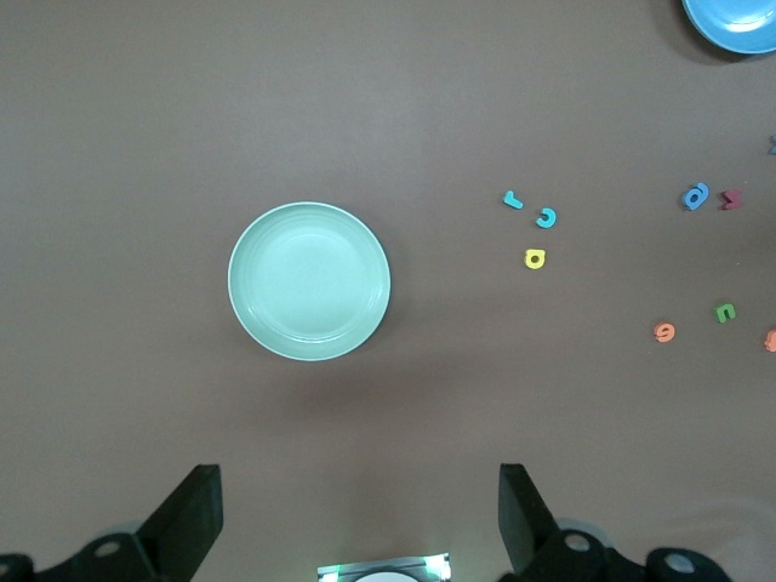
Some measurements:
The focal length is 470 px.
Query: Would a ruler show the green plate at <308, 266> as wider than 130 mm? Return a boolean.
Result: True
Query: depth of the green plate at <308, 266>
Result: It's about 594 mm away.
